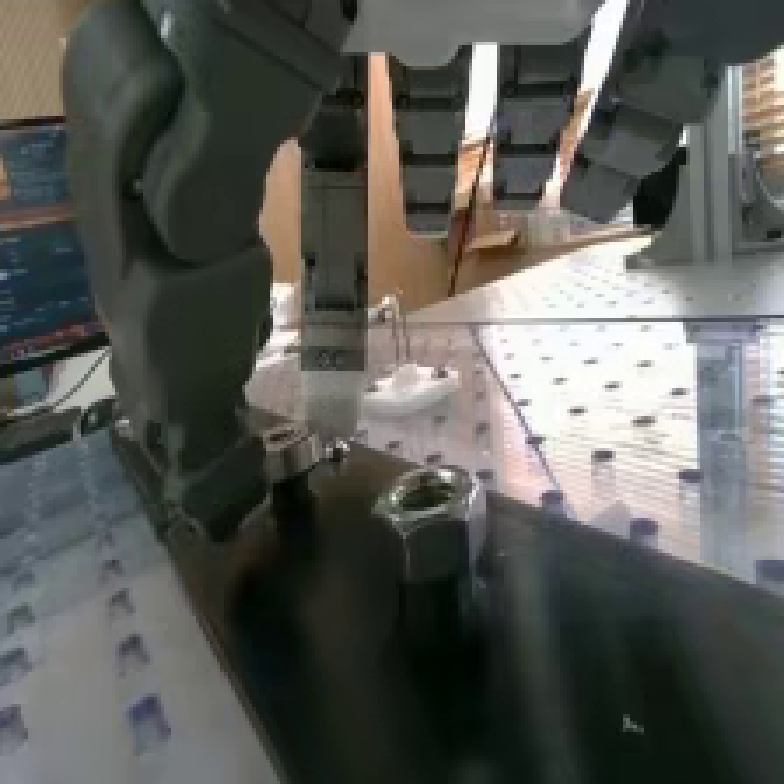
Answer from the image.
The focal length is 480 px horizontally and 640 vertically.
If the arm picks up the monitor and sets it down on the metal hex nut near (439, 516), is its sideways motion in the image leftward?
no

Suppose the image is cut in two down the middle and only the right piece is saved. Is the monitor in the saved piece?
no

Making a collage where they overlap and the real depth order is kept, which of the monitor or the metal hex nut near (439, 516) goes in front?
the metal hex nut

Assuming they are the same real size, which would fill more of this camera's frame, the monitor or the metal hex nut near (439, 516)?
the metal hex nut

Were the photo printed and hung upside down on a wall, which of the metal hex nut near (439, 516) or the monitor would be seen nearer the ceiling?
the metal hex nut

